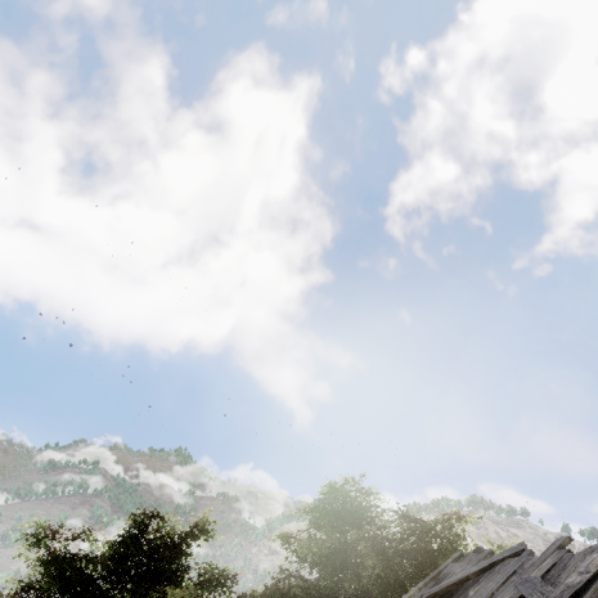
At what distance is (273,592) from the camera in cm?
1417

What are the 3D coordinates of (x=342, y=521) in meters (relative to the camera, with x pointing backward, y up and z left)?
(-15.97, -9.29, -1.75)

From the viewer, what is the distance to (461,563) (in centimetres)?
958

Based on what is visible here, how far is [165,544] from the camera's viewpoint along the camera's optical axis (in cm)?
1661

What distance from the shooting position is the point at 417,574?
15.3m

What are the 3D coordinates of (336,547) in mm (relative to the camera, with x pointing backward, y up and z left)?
(-13479, -8781, -1267)

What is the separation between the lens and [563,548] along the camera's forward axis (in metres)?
7.04

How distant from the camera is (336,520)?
16.2 metres

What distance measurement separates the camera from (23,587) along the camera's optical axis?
1523 cm

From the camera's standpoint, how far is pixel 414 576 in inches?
542

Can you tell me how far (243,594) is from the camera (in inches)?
612

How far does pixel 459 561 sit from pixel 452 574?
1.14m

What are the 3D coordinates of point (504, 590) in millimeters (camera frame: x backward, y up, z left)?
(-6805, -5181, -3574)
